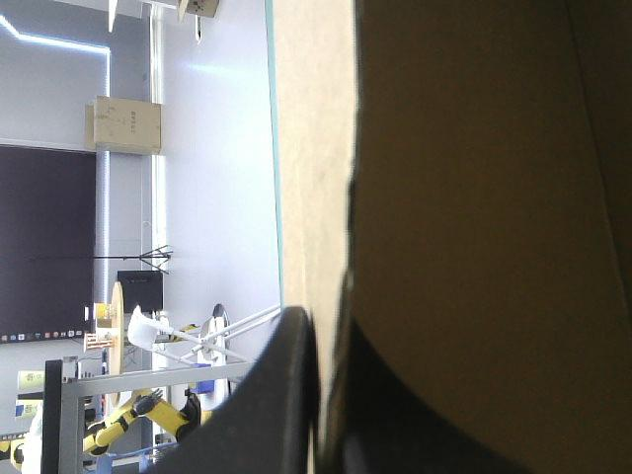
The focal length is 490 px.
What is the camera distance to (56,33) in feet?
14.11

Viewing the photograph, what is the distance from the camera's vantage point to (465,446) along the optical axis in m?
0.06

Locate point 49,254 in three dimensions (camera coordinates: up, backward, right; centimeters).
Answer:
(-33.2, -391.4, -208.1)

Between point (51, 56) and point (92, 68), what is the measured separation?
321 mm

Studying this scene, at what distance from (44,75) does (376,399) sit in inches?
190.65

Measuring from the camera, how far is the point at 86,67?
4.36 meters

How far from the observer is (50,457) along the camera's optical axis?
1.13 meters

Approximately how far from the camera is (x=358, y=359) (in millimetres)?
89

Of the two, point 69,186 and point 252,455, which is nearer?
point 252,455

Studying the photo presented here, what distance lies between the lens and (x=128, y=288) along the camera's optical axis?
4030 millimetres

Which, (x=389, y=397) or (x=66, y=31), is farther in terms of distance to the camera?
(x=66, y=31)

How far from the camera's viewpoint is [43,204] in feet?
13.01

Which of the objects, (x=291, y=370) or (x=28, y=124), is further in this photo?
(x=28, y=124)

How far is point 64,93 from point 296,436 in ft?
15.72

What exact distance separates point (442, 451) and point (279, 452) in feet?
0.07

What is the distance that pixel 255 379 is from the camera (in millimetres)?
84

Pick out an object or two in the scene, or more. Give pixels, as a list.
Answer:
- board [473, 197]

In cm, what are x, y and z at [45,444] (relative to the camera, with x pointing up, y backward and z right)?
(-53.3, -112.9, -60.9)
